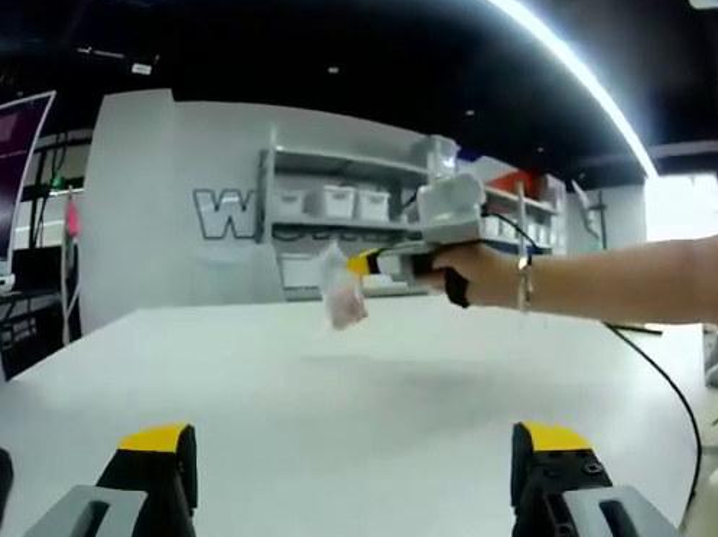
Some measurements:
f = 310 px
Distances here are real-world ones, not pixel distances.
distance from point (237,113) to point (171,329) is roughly 281 cm
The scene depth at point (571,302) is 24 cm.
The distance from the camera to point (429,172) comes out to 289 cm.
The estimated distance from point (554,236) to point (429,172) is 249 cm.
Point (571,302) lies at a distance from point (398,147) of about 367 cm.
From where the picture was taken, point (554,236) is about 392 cm away.
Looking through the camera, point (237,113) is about 266 cm away.
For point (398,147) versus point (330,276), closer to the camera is point (330,276).
